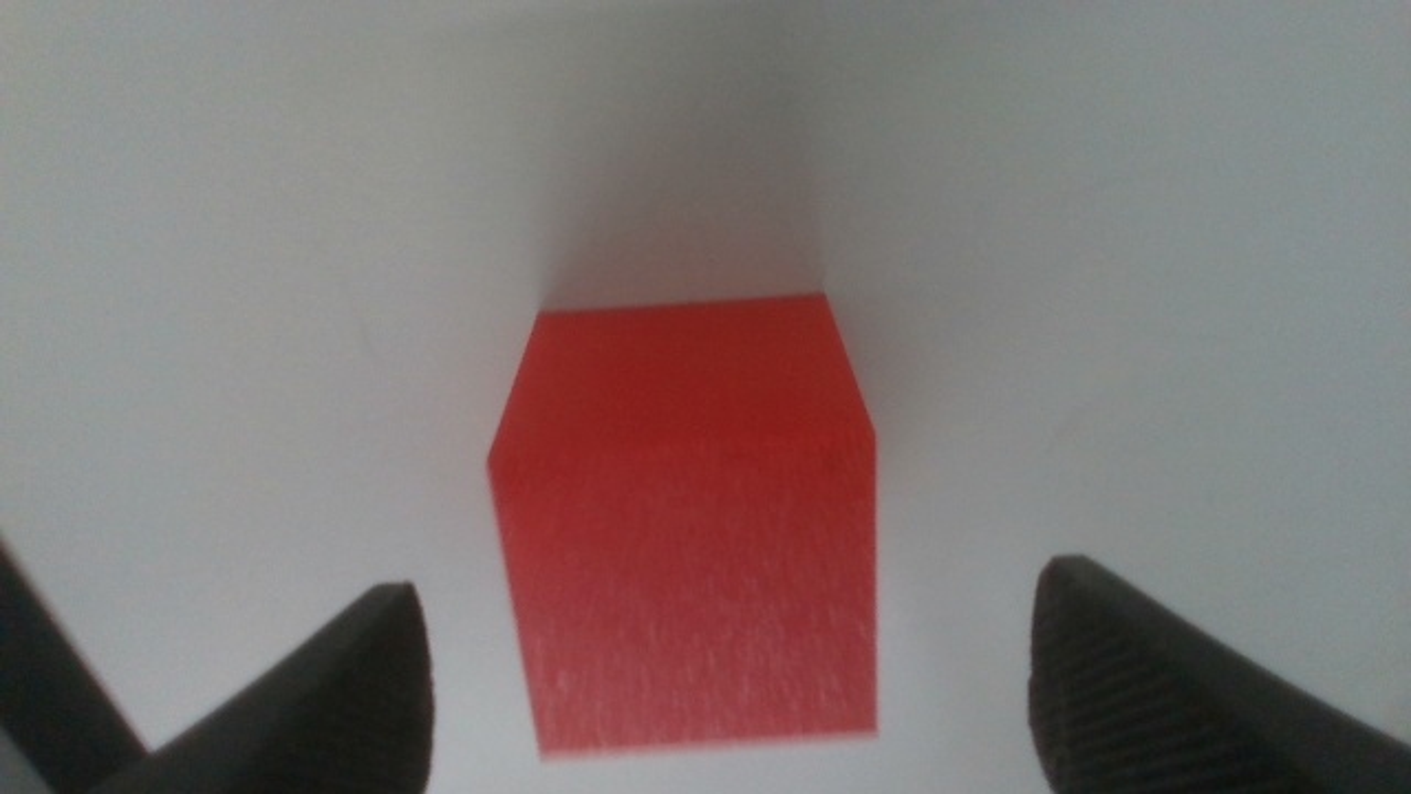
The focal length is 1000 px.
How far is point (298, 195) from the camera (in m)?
0.16
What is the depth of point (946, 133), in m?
0.15
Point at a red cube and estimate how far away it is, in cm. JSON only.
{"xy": [688, 526], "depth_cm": 12.3}
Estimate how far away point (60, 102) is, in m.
0.15
